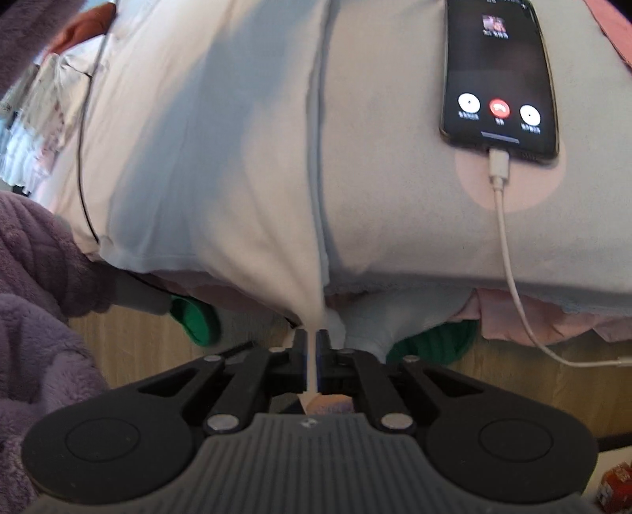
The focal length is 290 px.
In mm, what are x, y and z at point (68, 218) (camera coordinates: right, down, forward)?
(-364, -72, 334)

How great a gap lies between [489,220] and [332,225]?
3.61 inches

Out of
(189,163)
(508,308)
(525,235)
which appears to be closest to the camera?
(525,235)

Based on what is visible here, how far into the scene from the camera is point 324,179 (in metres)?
0.174

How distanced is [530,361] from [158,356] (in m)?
1.100

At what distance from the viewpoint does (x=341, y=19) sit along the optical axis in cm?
17.8

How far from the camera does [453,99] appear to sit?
0.139m

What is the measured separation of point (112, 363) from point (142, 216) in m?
1.182

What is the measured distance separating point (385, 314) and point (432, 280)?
0.101 m

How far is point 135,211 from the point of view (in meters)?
0.246

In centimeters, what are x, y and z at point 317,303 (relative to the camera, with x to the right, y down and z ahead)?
(0.4, 2.0, 15.7)

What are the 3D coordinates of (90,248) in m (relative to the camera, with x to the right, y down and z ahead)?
(-0.284, -0.022, 0.306)

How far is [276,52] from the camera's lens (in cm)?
19.2

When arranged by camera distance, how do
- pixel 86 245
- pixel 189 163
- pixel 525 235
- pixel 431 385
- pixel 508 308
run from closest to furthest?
pixel 431 385 < pixel 525 235 < pixel 189 163 < pixel 508 308 < pixel 86 245

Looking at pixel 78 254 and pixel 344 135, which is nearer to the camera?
pixel 344 135

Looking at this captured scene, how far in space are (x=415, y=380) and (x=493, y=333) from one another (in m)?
0.291

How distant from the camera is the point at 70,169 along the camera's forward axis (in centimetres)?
35.7

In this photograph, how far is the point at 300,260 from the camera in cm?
17.0

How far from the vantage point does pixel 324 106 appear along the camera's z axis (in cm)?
17.6

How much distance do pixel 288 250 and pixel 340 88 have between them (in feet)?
0.376

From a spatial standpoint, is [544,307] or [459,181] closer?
[459,181]

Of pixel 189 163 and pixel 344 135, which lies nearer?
pixel 344 135

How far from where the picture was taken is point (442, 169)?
0.147 m
